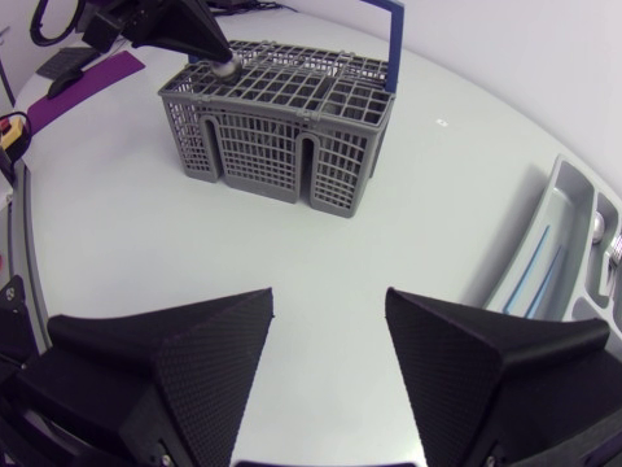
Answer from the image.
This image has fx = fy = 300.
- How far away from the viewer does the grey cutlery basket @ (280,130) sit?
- The camera is separated from the grey cutlery basket @ (280,130) by 24.7 cm.
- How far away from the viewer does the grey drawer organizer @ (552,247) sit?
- The camera is separated from the grey drawer organizer @ (552,247) by 29.8 cm.
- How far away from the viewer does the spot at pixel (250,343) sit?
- The camera is separated from the spot at pixel (250,343) by 10.2 cm.
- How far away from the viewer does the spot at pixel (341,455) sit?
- The camera is separated from the spot at pixel (341,455) by 18.2 cm.
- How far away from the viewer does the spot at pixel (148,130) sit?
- The camera is separated from the spot at pixel (148,130) by 39.2 cm.
